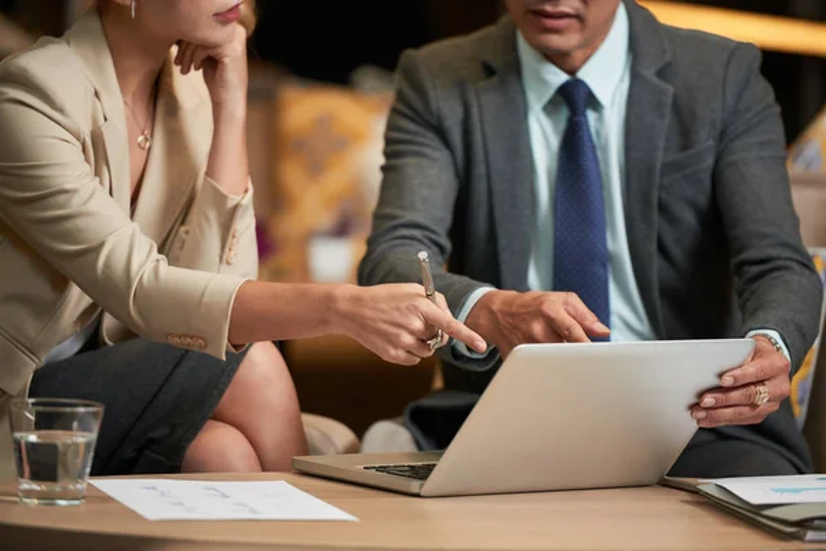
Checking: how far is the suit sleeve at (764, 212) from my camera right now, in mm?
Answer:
2992 mm.
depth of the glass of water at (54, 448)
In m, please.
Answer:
2.108 m.
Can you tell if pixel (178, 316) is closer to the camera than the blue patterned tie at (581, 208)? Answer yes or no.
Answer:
Yes.
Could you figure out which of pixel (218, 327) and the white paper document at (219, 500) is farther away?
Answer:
Pixel (218, 327).
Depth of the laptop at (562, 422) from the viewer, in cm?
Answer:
226.0 cm.
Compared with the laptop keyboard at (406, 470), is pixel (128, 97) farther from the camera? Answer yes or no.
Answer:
Yes.
